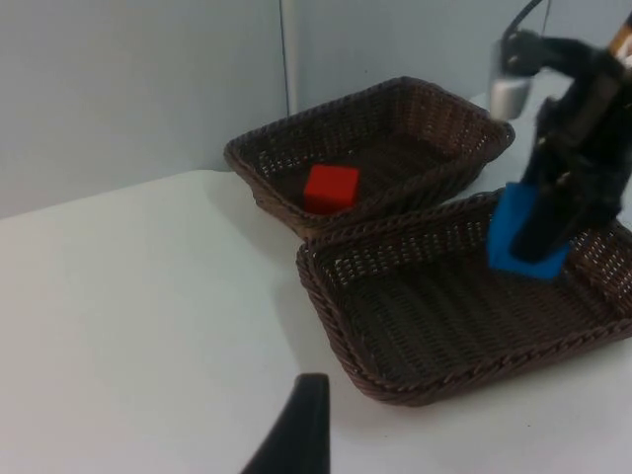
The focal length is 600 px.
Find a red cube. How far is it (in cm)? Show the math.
Position in the image: (332, 185)
Edges: (305, 188), (356, 192)
Apparent size = √((356 - 305)² + (192 - 188)²) = 51 px
Actual size ≈ 5.1 cm
Depth = focal length · actual size / apparent size = 600 · 5.1 / 51 = 60.0 cm
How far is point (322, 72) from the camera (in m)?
0.757
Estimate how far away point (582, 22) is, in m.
0.894
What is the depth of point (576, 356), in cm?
52.2
